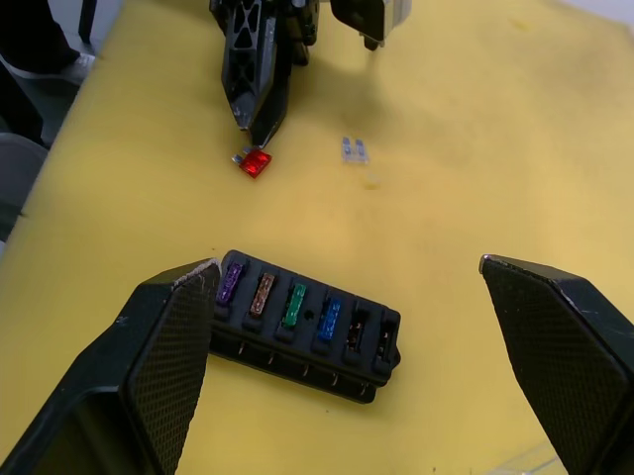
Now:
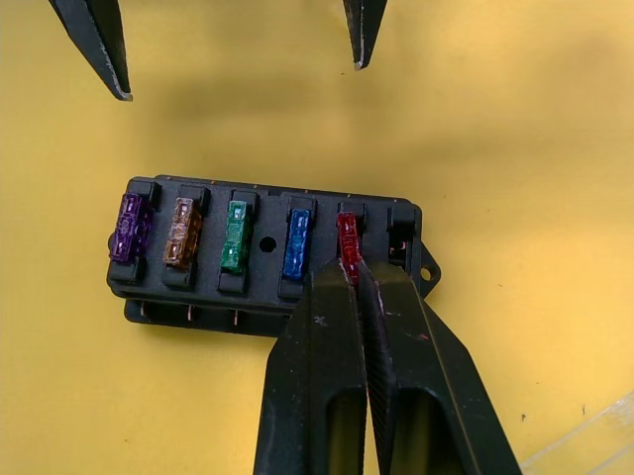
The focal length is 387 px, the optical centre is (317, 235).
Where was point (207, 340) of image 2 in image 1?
[231, 383]
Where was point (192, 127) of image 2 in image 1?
[248, 229]
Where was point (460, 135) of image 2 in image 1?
[417, 280]
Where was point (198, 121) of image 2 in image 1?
[252, 226]
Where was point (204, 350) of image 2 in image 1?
[227, 390]
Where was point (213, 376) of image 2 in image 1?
[230, 410]
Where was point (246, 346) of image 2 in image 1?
[256, 393]
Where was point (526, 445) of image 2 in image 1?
out of view
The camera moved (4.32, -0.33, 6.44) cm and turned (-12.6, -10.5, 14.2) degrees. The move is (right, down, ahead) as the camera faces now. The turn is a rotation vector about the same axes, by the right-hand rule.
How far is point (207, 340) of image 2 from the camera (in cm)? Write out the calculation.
Match in image 1: (231, 383)
Lens distortion: small
Without the rotation = (231, 383) rotated by (12.6, 10.5, -14.2) degrees = (331, 297)
Parallax in x = 331 - 207 = 124 px
Pixels from centre = 331 - 317 = 14 px
Depth = (focal length · move right - pixels from centre · move ahead) / parallax = (387 · 4.32 - 14 · 6.44) / 124 = (1671.84 - 90.16) / 124 = 1581.68 / 124 = 12.8 cm
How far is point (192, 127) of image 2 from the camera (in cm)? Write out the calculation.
Match in image 1: (248, 229)
Lens distortion: small
Without the rotation = (248, 229) rotated by (12.6, 10.5, -14.2) degrees = (308, 152)
Parallax in x = 308 - 192 = 116 px
Pixels from centre = 308 - 317 = -9 px
Depth = (focal length · move right - pixels from centre · move ahead) / parallax = (387 · 4.32 - (-9) · 6.44) / 116 = (1671.84 - (-57.96)) / 116 = 1729.8 / 116 = 14.9 cm
